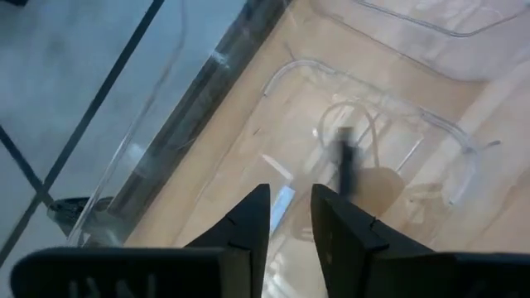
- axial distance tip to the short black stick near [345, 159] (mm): 72
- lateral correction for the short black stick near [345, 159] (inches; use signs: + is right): +1.7
